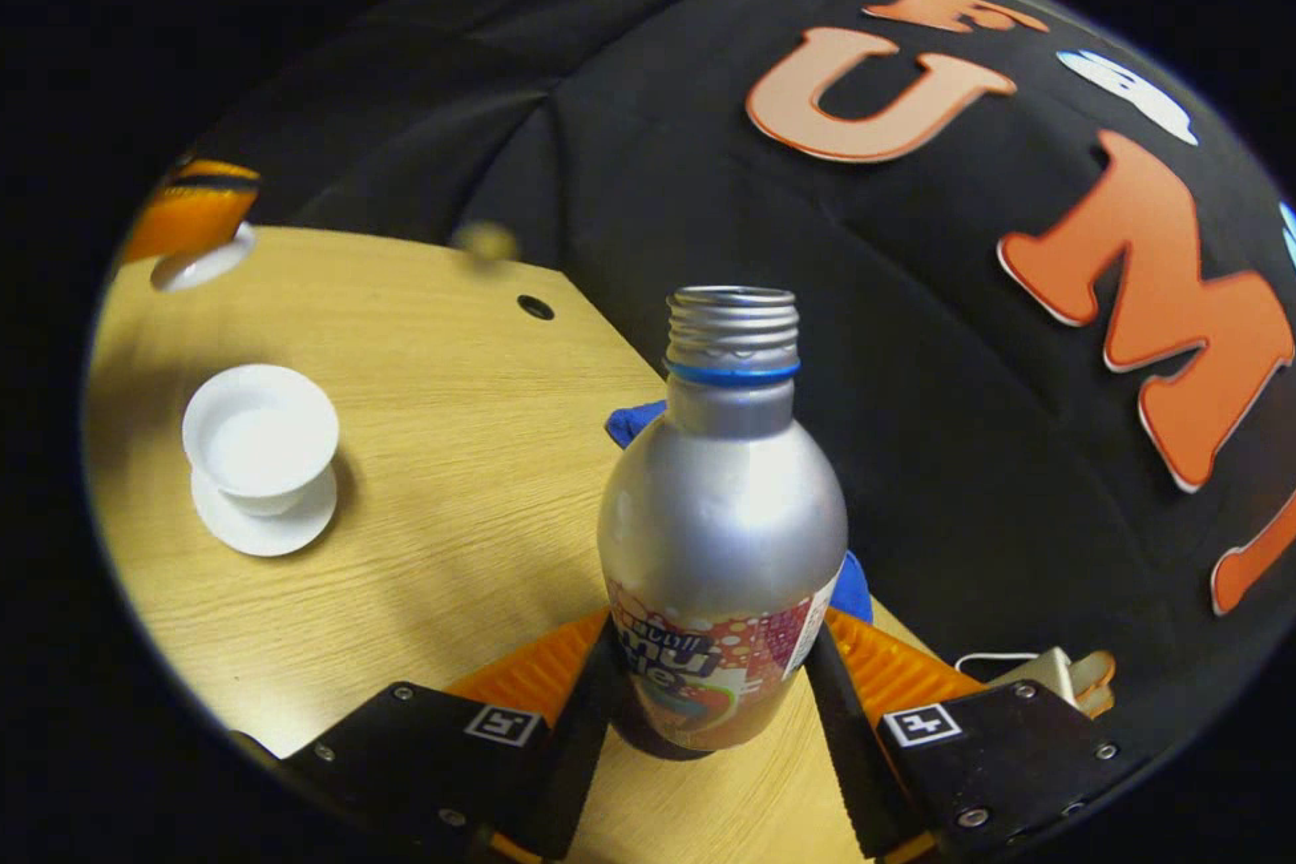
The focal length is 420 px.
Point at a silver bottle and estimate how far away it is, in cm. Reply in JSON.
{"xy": [722, 501], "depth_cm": 7.9}
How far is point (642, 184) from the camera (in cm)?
44.9
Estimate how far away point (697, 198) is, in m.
0.41
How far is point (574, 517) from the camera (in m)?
0.23
